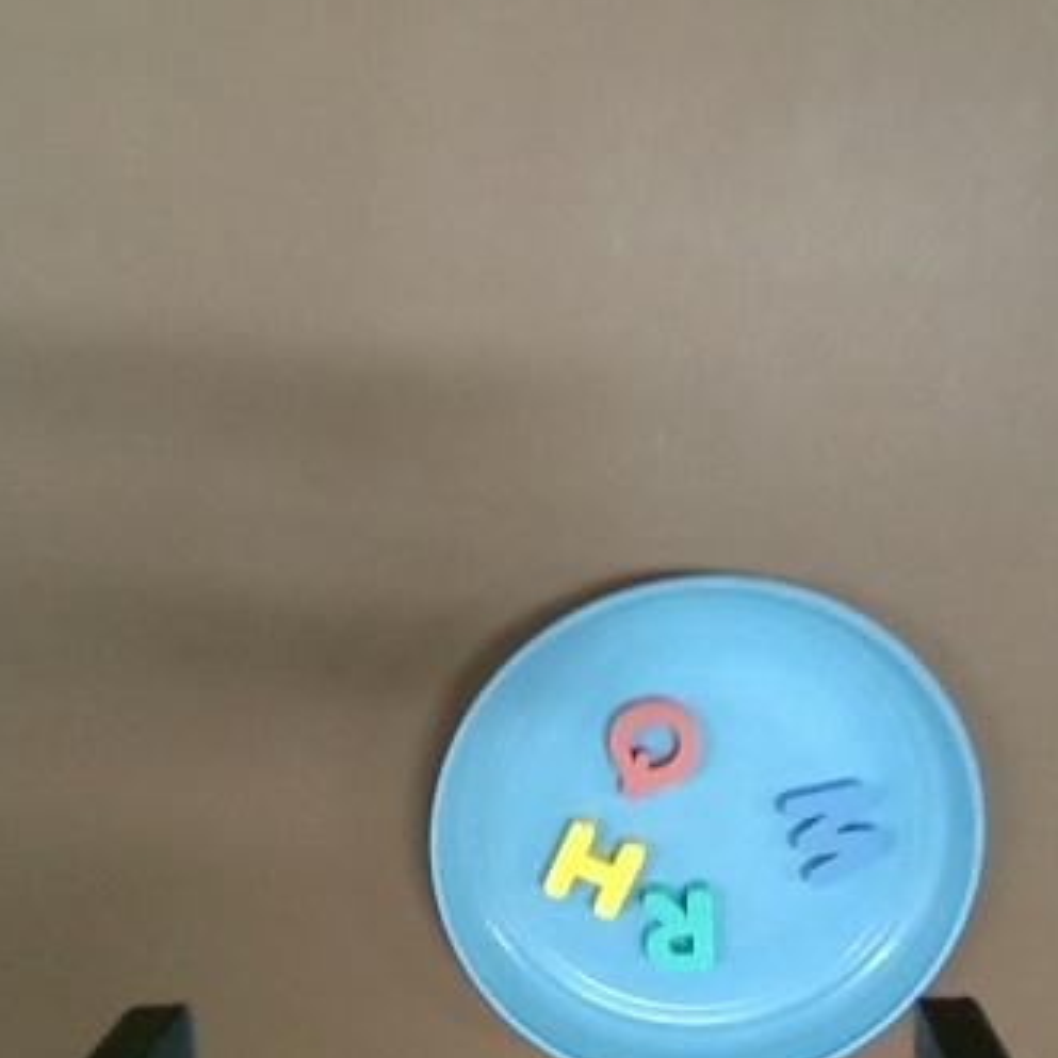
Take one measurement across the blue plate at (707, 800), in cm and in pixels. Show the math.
Real size ~ 19.5 cm
Edge pixels: (433, 834), (982, 834)
Size in pixels = 982 - 433 = 549 px
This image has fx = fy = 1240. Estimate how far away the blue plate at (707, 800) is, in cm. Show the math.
Distance = focal length * real size / size in pixels = 1240 * 19.5 / 549 = 44.0 cm
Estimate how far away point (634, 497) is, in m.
0.436
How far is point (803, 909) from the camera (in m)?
0.464
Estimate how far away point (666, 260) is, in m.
0.419
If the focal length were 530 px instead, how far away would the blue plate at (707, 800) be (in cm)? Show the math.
Distance = focal length * real size / size in pixels = 530 * 19.5 / 549 = 18.8 cm
